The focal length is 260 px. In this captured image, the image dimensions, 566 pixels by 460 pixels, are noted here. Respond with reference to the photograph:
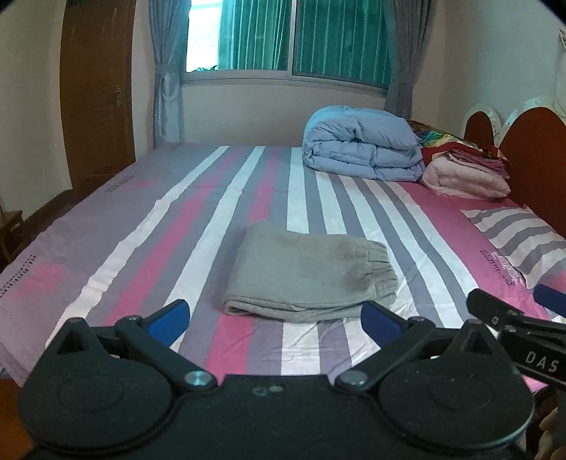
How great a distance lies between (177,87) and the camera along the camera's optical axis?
1476 mm

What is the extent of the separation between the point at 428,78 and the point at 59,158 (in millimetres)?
3146

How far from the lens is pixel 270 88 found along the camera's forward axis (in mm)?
1581

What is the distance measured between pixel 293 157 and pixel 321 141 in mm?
210

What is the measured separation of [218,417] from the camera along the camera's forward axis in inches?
1.89

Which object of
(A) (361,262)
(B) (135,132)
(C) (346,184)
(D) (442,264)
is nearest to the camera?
(A) (361,262)

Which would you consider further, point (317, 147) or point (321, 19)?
point (321, 19)

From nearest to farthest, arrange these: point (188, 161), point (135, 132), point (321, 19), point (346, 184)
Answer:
1. point (346, 184)
2. point (188, 161)
3. point (321, 19)
4. point (135, 132)

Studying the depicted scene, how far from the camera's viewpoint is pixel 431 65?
1.400 metres

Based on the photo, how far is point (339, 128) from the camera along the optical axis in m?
0.960

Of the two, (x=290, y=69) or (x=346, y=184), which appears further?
(x=290, y=69)

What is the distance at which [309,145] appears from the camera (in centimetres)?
101.1

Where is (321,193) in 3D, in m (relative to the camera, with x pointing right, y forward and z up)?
(0.142, 0.836, 0.163)

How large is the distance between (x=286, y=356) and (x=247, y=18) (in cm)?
206.8

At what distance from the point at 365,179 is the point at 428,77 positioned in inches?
52.70

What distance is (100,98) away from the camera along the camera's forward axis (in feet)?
4.823

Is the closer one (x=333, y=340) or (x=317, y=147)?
(x=333, y=340)

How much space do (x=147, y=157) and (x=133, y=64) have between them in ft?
3.335

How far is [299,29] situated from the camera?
4.619ft

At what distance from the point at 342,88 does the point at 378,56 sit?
41.7 cm

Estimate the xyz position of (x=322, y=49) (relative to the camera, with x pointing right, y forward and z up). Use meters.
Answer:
(0.321, 1.484, 1.385)

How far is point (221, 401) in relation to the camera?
5.3 centimetres

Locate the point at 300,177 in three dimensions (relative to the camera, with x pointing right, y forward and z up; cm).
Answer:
(8.5, 95.2, 24.5)
